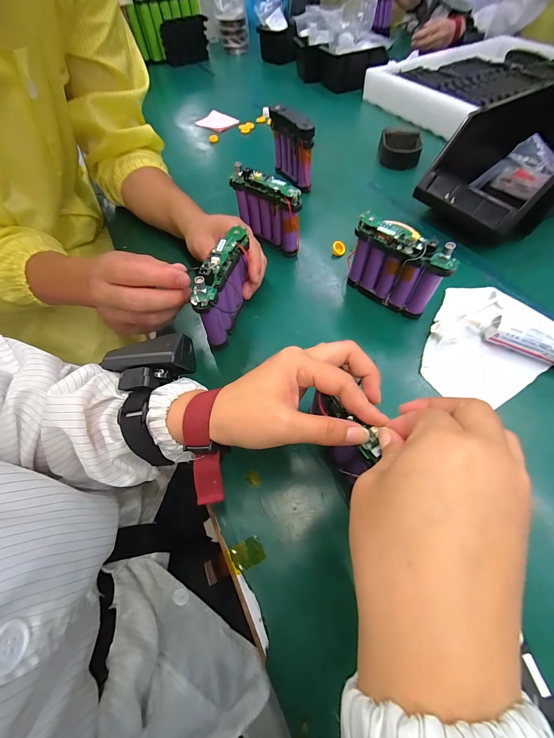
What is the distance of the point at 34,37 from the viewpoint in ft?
1.002

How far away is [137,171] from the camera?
43.5cm

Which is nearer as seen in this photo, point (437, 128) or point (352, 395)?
point (352, 395)

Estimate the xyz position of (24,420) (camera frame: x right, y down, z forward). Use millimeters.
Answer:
(-200, 41, 223)

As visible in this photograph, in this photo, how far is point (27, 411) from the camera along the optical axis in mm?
223

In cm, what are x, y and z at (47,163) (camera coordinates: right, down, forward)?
(-31.1, -27.9, 38.1)

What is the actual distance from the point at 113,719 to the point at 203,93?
50.99 inches

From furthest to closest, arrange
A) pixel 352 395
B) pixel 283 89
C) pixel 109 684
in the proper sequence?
pixel 283 89 → pixel 109 684 → pixel 352 395

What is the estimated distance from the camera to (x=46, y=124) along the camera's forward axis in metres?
0.350

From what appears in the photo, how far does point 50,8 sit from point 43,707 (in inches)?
22.92

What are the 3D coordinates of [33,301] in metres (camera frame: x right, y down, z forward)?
(-0.313, -0.087, 0.362)

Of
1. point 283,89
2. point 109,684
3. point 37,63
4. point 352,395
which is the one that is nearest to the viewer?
point 352,395

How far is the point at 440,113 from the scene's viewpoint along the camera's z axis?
64.6 centimetres

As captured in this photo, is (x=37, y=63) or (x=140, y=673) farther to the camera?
(x=37, y=63)

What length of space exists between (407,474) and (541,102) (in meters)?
0.643

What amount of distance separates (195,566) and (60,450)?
0.950ft

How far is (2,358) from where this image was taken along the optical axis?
24.5cm

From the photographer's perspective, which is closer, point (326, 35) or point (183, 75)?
point (326, 35)

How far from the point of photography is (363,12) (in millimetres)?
920

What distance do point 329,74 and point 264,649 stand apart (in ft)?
3.865

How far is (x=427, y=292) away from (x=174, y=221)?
34.5 cm

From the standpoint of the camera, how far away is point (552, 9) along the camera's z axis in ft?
3.403

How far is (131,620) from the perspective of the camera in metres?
0.280
